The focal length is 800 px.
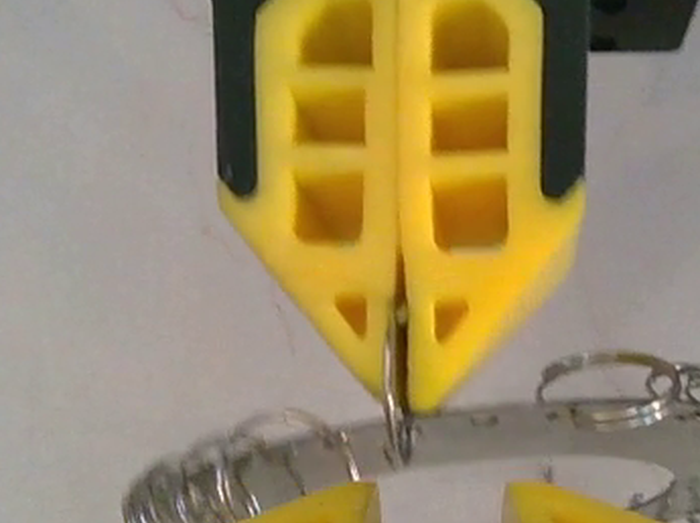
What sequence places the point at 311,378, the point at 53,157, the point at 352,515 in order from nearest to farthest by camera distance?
the point at 352,515 < the point at 311,378 < the point at 53,157

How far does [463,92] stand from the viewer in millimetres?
104

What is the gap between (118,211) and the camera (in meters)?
0.419

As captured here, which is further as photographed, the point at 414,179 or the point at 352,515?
the point at 414,179

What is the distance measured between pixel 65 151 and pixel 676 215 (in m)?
0.319

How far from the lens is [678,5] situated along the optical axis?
14.1 cm

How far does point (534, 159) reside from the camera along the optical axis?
0.341 ft

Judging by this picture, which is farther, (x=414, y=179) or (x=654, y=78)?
(x=654, y=78)

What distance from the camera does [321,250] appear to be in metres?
0.112

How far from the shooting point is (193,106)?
0.431 meters

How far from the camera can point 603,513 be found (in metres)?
0.080

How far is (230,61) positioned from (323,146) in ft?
0.058

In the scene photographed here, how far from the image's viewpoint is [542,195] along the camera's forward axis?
10.4 centimetres

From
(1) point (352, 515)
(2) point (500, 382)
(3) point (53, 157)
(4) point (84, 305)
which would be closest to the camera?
(1) point (352, 515)

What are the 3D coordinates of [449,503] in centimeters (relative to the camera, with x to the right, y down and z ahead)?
(3.9, 9.4, 31.2)

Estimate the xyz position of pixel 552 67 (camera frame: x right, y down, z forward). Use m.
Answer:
(0.027, -0.026, 0.102)

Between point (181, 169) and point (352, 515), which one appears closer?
point (352, 515)

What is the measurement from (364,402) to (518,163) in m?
0.246

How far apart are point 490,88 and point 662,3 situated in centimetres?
5.9

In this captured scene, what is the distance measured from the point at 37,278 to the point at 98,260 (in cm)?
3.4

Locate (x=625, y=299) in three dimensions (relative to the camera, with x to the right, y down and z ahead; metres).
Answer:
(0.113, 0.015, 0.319)

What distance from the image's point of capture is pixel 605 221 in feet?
1.096

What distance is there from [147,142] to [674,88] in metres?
0.268
